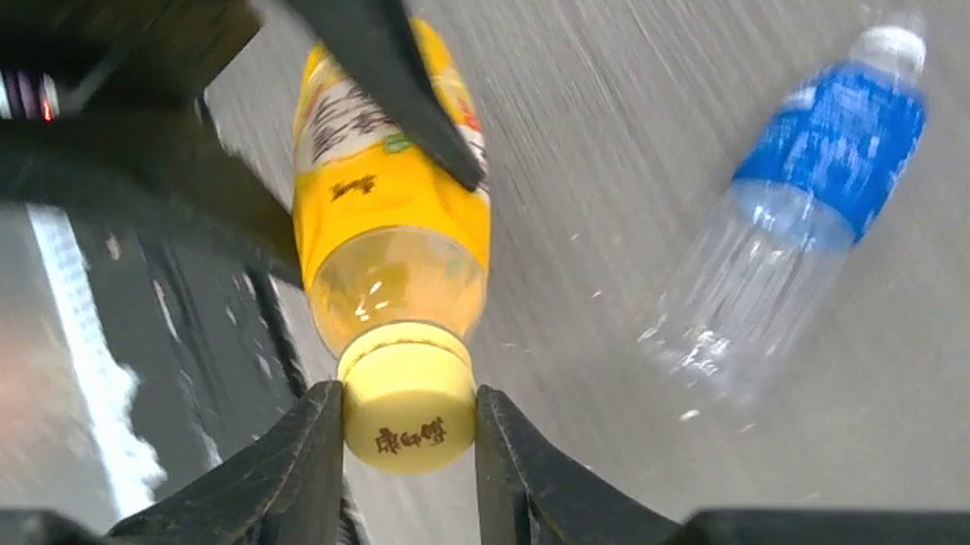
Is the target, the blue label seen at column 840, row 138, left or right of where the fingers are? Right
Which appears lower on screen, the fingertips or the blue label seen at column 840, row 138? The fingertips
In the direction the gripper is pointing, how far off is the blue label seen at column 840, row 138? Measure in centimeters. Roughly 17.7 cm
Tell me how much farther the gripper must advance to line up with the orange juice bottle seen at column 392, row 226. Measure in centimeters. Roughly 4.7 cm
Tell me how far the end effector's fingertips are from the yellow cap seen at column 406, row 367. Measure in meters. Roughly 0.013 m
